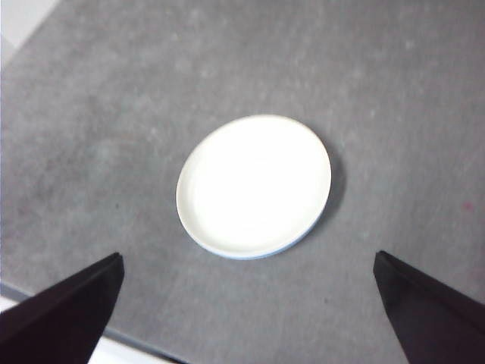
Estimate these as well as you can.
3 inches: is the white plate wider than that?
Answer: yes
the depth at the white plate in inches? Number only.
Answer: 18.1
